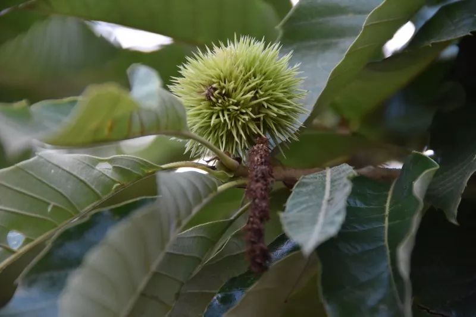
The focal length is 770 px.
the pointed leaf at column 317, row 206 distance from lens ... 29.7 centimetres.
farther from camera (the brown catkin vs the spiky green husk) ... The spiky green husk.
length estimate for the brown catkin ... 5.3 centimetres.
